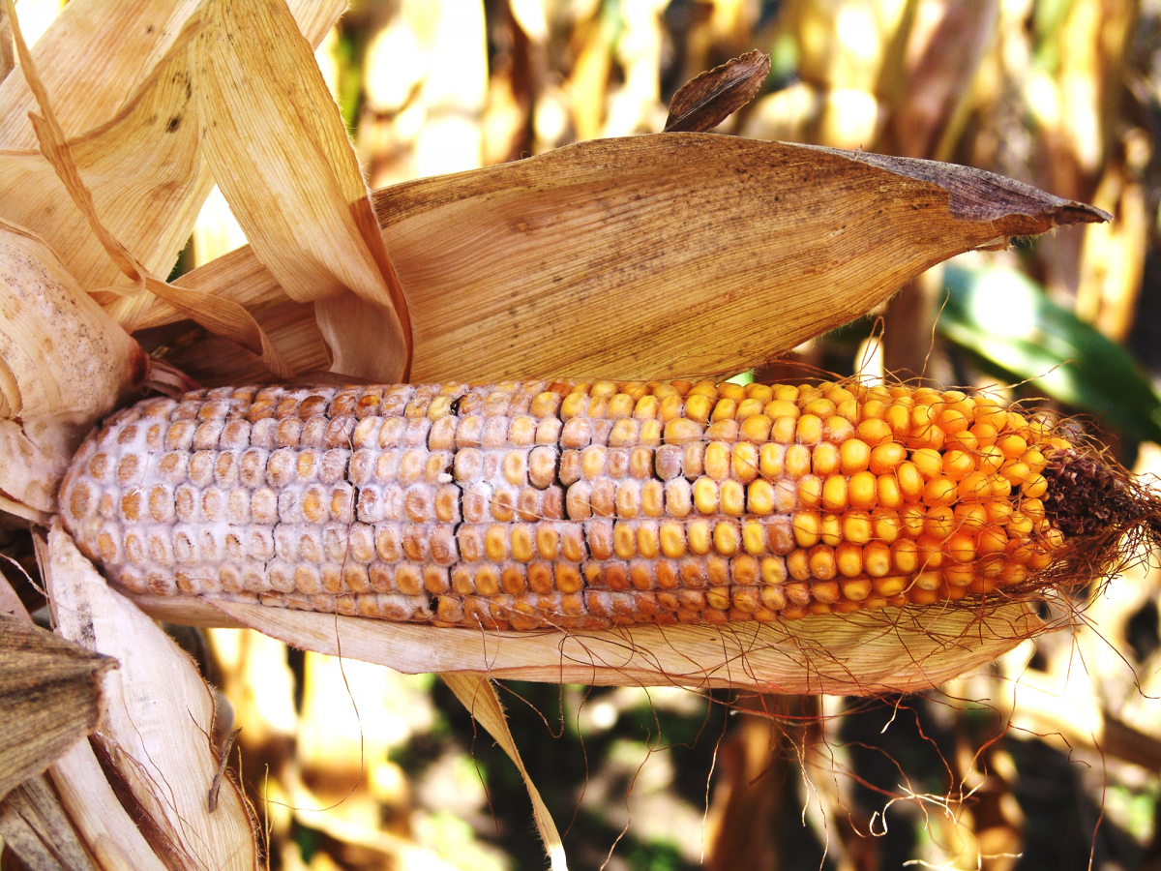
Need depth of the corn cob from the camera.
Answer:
17.1 cm
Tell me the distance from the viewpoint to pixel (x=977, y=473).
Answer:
15.7 cm
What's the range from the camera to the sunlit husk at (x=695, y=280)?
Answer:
19.3 cm
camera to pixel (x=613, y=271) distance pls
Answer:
19.5 cm
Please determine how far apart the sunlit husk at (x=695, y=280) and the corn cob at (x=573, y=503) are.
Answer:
5.5 cm
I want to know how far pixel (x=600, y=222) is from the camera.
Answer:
19.0 cm
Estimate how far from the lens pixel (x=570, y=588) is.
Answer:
17.5 cm
